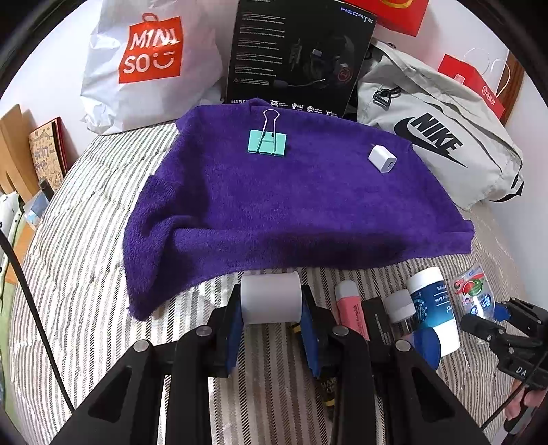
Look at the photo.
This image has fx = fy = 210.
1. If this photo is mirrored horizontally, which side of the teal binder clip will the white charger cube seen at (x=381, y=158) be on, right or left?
left
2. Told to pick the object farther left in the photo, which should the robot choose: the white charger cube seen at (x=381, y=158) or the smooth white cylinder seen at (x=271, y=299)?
the smooth white cylinder
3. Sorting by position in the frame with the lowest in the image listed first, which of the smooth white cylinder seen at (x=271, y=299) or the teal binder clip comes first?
the smooth white cylinder
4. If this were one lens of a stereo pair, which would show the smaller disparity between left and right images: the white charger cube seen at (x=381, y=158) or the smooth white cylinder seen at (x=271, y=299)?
the white charger cube
